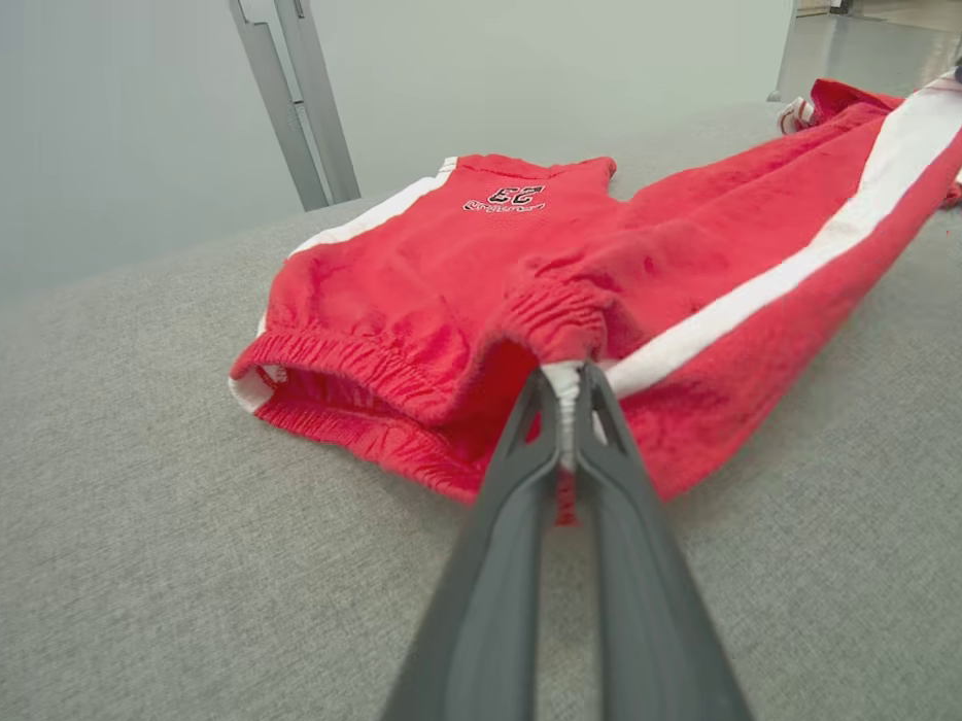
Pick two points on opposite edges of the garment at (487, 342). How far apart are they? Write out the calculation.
Real span ≈ 27.1 cm
Opposite edges: (236, 396), (896, 257)
Span in the image = √((896 - 236)² + (396 - 257)²) = 674 px
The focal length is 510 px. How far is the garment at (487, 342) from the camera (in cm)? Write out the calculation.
Depth = focal length · real span / span in the image = 510 · 27.1 / 674 = 20.5 cm
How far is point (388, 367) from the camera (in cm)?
18.9
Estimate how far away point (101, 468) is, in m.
0.20
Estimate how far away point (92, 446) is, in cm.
20.9
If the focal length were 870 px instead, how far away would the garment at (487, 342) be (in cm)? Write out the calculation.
Depth = focal length · real span / span in the image = 870 · 27.1 / 674 = 35.0 cm
